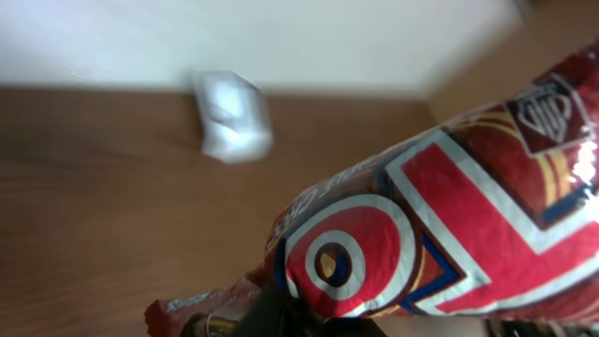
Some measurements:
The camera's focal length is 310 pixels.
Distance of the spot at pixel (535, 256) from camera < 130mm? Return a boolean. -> true
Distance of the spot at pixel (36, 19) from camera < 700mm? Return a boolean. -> true
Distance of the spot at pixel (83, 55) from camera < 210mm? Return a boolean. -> false
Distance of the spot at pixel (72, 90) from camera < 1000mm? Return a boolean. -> true
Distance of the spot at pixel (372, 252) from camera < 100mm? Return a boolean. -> true
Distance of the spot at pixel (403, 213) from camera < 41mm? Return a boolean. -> false
